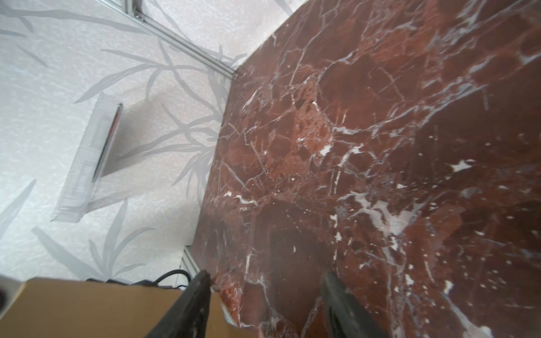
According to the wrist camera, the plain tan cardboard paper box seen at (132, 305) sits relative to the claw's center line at 83 mm down.
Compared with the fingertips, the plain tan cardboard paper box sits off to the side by 110 mm left.
